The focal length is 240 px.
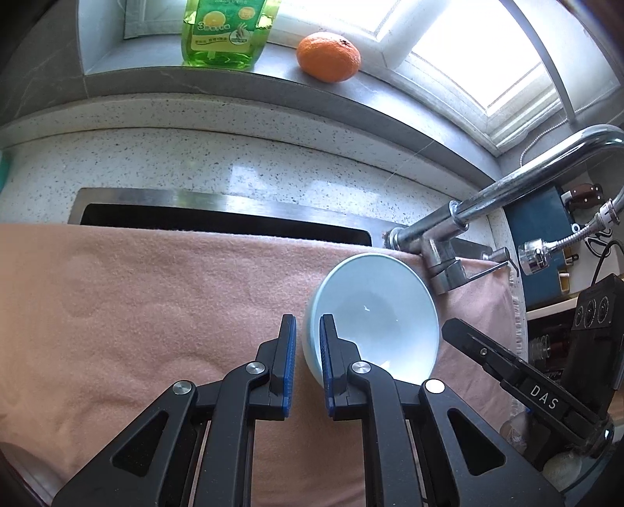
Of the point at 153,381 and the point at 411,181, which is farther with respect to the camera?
the point at 411,181

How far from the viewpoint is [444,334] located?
0.15m

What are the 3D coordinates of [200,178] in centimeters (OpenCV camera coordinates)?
(-11.6, -8.8, 23.1)

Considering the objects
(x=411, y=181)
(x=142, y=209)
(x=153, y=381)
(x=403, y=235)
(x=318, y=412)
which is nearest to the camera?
(x=153, y=381)

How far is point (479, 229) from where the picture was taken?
0.42 metres

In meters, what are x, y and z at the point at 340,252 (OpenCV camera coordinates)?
(0.031, -0.007, 0.222)

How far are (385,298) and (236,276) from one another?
0.12 meters

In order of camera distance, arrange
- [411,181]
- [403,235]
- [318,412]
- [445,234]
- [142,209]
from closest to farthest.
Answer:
[318,412], [142,209], [445,234], [403,235], [411,181]

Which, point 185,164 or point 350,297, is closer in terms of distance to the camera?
point 350,297

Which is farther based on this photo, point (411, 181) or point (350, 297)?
point (411, 181)

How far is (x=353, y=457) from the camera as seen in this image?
162mm

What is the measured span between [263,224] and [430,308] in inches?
6.93

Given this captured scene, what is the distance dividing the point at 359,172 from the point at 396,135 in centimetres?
7.8

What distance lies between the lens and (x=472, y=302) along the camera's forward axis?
277mm

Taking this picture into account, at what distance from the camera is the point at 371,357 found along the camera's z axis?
0.544ft

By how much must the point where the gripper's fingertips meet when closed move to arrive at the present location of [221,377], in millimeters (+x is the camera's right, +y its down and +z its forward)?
(-63, 52, 22)

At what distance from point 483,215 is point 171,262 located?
0.927 feet

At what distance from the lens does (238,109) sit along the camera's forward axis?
22.7 centimetres

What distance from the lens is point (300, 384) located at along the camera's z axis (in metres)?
0.17

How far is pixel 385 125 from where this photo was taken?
0.890ft

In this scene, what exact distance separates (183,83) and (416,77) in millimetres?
364

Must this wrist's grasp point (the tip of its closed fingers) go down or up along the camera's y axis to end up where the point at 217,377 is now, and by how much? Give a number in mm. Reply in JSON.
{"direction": "down", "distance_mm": 51}

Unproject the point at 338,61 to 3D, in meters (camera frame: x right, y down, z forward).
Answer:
(0.034, -0.214, 0.193)

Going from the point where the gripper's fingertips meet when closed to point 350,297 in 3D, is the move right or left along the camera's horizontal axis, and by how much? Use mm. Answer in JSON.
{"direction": "right", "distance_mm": 31}

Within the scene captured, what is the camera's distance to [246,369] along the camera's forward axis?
77mm

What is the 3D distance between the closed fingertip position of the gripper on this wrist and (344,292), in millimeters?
44

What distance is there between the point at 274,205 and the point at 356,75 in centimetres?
23.7
